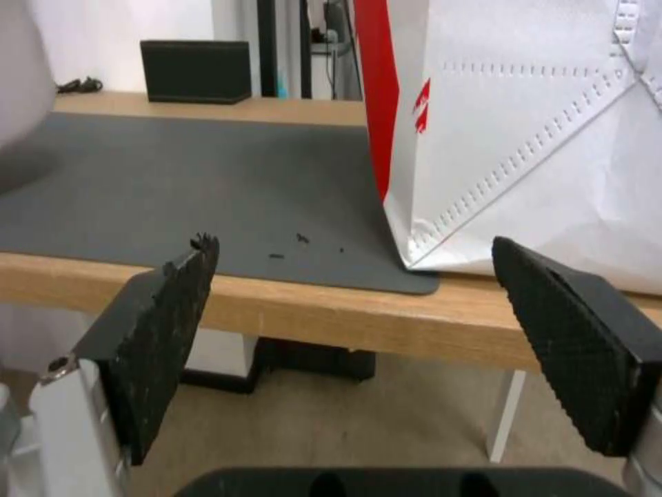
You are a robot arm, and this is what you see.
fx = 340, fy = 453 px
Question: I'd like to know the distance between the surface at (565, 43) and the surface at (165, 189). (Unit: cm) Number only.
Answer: 37.0

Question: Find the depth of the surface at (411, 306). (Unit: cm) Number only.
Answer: 22.8

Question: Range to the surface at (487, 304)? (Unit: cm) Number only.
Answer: 22.9

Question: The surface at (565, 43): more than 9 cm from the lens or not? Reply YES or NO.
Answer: YES

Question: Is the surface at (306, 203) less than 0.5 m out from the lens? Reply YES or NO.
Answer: YES

